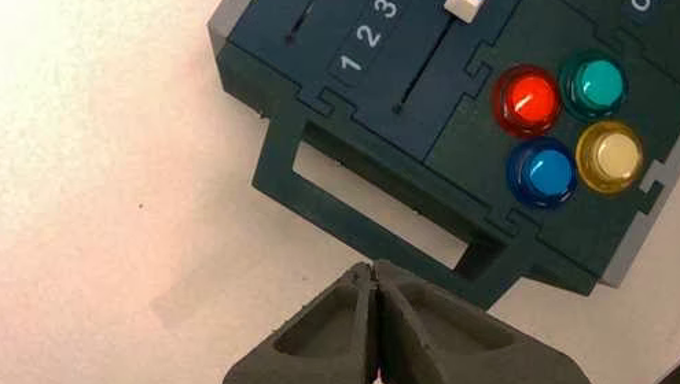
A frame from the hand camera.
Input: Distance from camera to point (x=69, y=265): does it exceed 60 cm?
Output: No.
